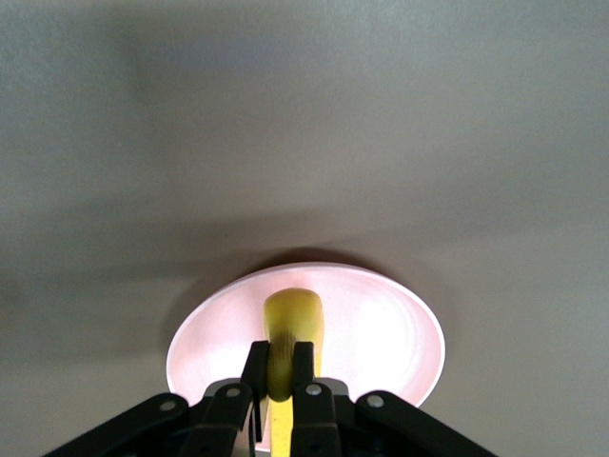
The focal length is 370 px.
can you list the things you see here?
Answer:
a pink plate, a yellow object, black gripper fingers, a grey surface
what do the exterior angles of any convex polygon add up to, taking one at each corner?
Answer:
they always add up to 360 degrees.
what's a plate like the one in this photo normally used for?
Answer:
it's normally used for serving or holding food.
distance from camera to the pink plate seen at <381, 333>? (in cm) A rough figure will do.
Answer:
About 27 cm.
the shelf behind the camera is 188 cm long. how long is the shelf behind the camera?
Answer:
188 cm
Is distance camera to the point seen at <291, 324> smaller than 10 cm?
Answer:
Nope.
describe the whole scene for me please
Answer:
a black gripper reaches in from the bottom of the view, with a smooth yellow object at its fingers. behind it is a round pale pink plate on a plain grey surface. soft shadows fall across the surface around the plate.
